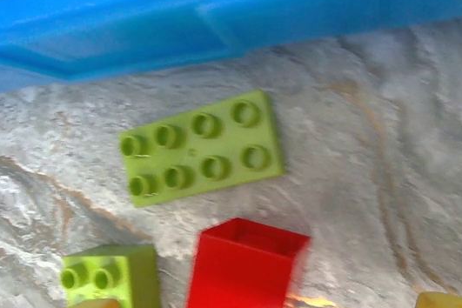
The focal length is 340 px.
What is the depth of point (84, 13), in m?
0.085
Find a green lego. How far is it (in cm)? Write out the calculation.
Position in the image: (219, 145)
Endpoints: (191, 111), (209, 190)
Apparent span = √((209 − 191)² + (190 − 111)²) = 81 px
Actual span ≈ 3.1 cm
Distance = focal length × actual span ÷ apparent span = 340 × 3.1 ÷ 81 = 13.0 cm
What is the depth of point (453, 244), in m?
0.113
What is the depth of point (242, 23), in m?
0.088
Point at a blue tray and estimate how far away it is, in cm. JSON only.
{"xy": [60, 28], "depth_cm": 8.9}
